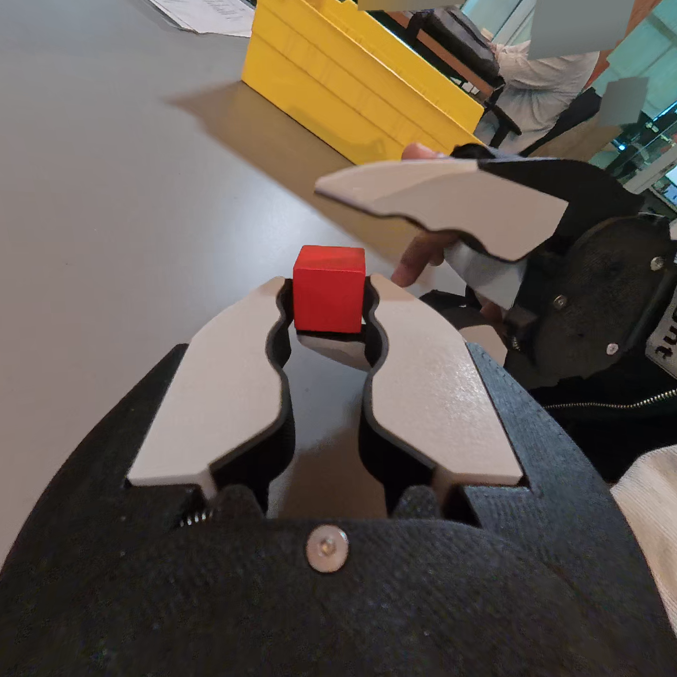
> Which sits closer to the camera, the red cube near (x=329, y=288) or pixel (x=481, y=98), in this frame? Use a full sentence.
Depth-wise, of the red cube near (x=329, y=288) and pixel (x=481, y=98), the nearer is the red cube near (x=329, y=288).
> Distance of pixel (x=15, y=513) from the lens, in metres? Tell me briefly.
Pixel (x=15, y=513) sits 0.125 metres from the camera.
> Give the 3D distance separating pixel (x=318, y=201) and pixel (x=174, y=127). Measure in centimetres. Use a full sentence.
The real-world distance between pixel (x=318, y=201) and pixel (x=174, y=127) is approximately 13.4 centimetres.
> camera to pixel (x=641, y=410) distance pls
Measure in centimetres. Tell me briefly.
The distance between the lens and pixel (x=641, y=410) is 29.8 centimetres.
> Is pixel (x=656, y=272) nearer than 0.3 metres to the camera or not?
Yes.
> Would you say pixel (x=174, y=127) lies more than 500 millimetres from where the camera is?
No.
